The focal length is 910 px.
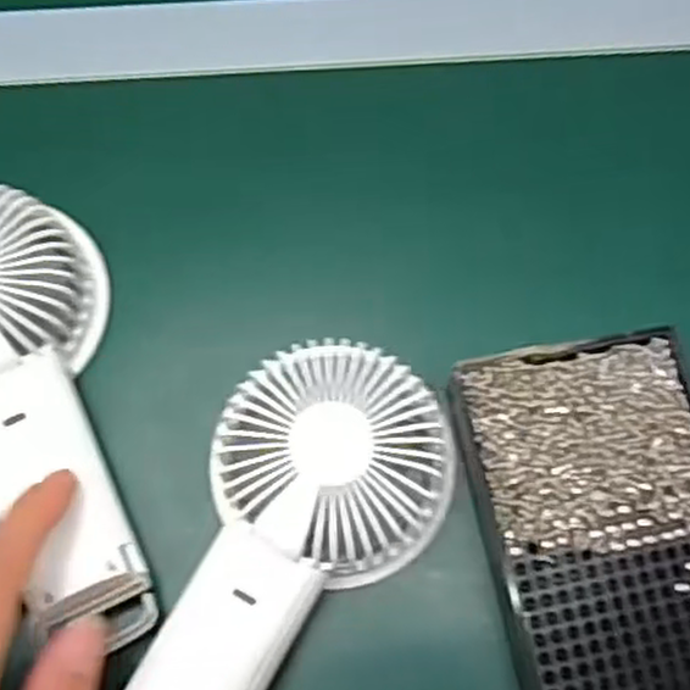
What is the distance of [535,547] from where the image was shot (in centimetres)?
33.0

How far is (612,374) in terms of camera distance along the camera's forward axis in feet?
1.125

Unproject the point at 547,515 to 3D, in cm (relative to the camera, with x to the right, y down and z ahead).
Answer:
(7.4, 6.1, 33.2)

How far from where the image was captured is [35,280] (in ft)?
1.118

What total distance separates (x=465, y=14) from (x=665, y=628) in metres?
0.413

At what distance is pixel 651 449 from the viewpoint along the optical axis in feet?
1.108

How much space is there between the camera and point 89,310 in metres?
0.362

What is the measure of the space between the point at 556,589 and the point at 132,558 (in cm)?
14.9

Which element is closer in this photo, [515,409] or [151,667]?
[151,667]

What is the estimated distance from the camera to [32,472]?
1.064 ft

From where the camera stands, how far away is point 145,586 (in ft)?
1.063

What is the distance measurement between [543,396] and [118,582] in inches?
6.48

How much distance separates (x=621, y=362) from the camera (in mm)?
344

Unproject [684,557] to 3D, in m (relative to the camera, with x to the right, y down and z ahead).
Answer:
(0.122, 0.076, 0.329)

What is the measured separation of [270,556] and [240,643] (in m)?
0.028

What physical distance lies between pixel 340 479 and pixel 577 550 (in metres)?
0.090

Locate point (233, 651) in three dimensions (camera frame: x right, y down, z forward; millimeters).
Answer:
(-36, 99, 305)

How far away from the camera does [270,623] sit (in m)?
0.308

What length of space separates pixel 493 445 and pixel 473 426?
0.010 meters

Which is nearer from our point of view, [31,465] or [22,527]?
[22,527]
